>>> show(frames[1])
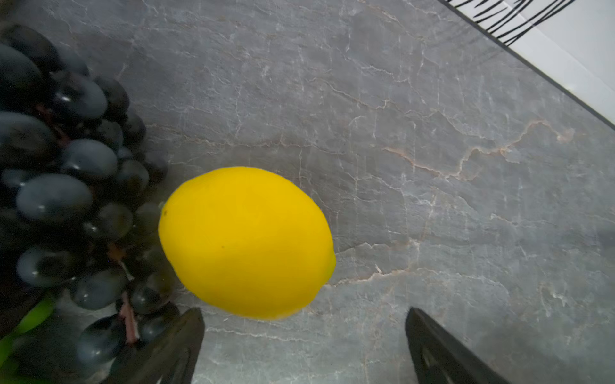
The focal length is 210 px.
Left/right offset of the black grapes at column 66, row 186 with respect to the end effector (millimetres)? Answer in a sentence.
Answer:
The left/right gap between the gripper fingers and the black grapes at column 66, row 186 measures 86 mm left.
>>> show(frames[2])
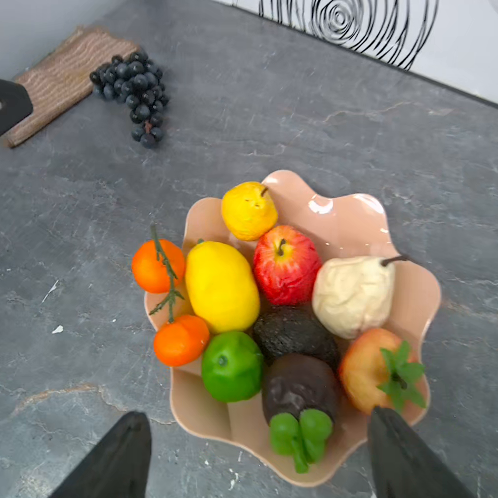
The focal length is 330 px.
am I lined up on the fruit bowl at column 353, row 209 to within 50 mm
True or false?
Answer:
False.
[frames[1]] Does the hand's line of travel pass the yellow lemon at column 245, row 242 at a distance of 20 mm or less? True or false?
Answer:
False.
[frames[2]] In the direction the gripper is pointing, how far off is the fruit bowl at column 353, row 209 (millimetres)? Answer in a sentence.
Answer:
The fingertips would draw level with the fruit bowl at column 353, row 209 after a forward move of 255 mm.
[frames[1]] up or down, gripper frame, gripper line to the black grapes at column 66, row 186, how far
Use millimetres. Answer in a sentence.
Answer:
The up/down offset of the black grapes at column 66, row 186 from the tool axis, in the gripper's frame, is 56 mm up.
